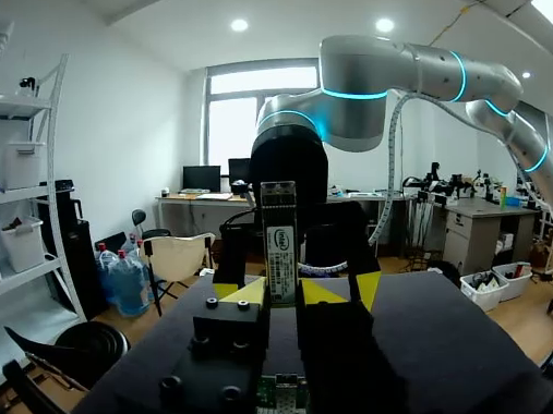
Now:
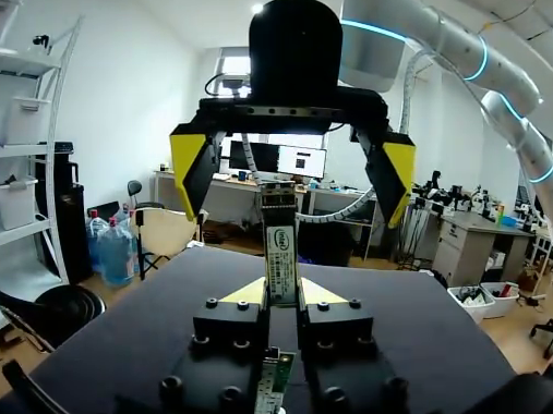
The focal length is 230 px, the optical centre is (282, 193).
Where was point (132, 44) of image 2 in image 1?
[119, 75]
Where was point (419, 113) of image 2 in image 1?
[411, 110]
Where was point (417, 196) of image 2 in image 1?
[419, 190]
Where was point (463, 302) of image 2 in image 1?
[476, 289]
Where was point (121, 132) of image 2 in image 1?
[119, 164]
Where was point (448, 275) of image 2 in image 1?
[459, 264]
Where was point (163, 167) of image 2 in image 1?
[164, 193]
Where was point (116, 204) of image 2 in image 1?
[122, 235]
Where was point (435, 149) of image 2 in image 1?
[431, 141]
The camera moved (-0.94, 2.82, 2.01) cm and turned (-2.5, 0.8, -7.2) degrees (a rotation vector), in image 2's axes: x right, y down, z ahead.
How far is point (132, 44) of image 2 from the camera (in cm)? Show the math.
In image 1: (119, 75)
Lens distortion: too large to triangulate
Depth by eye ≈ 160.5 cm
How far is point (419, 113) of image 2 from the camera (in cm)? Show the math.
In image 1: (411, 110)
Lens distortion: too large to triangulate
Depth by eye ≈ 260.8 cm
